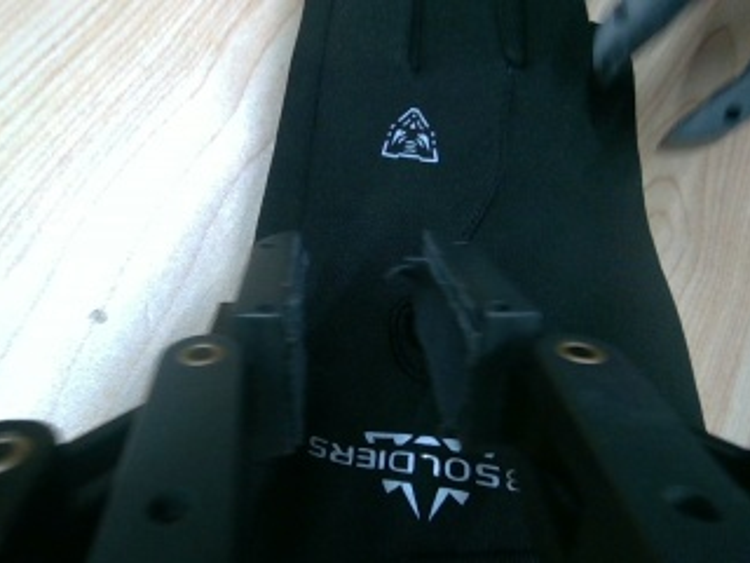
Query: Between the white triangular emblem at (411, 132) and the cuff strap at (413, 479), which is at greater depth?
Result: It's the white triangular emblem.
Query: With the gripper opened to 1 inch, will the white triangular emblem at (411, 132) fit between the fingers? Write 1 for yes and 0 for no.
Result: 1
